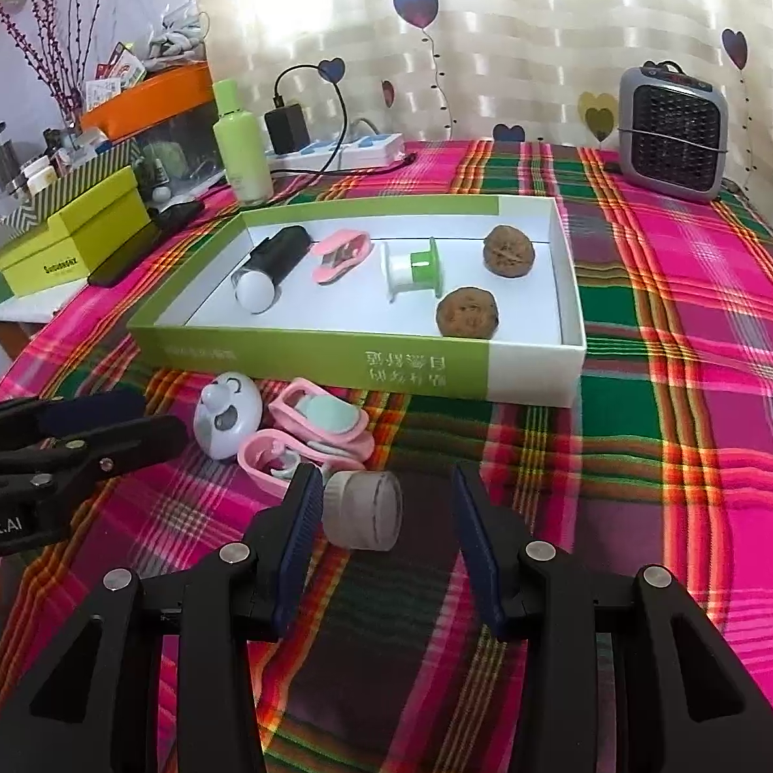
From this vantage point, how far off is the shallow green-and-white box near 528,350, in cm?
14.3 centimeters
What width must the gripper clear to close on the pink clip near 344,249, in cm?
2.6 centimeters
What's the depth of the grey mini heater near 670,114 in this frame, in cm?
24.5 centimeters
Estimate how far the shallow green-and-white box near 528,350 lies from the pink clip near 344,249 in the physical scene. [cm]
15.7 centimeters
